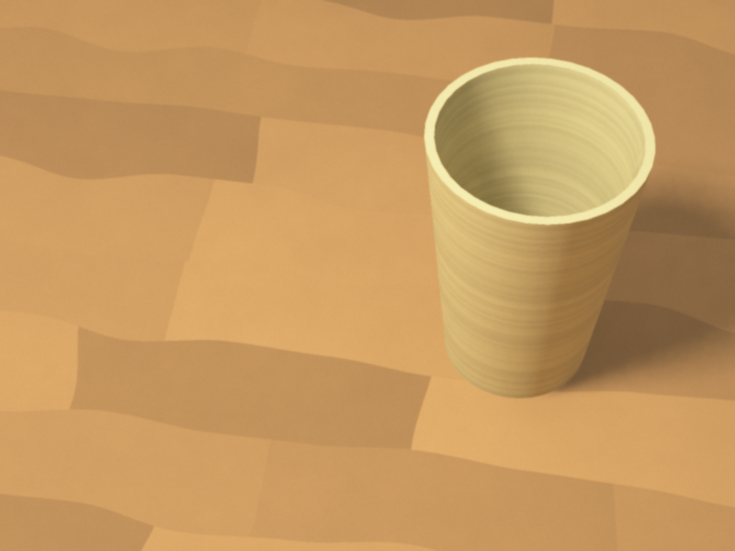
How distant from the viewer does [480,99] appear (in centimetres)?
57.4

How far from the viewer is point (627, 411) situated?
61.2 centimetres

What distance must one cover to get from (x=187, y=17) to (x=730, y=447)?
0.993 ft

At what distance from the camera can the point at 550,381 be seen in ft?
2.00

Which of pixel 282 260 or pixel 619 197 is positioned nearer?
pixel 619 197

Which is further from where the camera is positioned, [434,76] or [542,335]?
[434,76]

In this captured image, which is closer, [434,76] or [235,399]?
[235,399]

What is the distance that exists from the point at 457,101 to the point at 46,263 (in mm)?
184

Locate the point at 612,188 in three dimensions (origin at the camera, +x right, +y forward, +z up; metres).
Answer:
(0.083, 0.582, 0.030)

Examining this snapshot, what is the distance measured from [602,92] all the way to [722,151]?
0.471ft

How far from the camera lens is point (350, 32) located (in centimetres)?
73.7

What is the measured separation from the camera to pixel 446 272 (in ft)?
1.90

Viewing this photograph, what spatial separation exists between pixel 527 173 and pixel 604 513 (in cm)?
12.2

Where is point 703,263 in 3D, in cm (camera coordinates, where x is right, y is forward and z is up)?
(12.9, 65.7, 0.5)

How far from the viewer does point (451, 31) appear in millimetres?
738

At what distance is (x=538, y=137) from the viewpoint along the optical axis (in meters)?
0.59

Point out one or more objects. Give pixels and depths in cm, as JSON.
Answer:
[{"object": "cup", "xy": [536, 167], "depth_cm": 60.1}]

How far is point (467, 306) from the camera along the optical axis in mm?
580
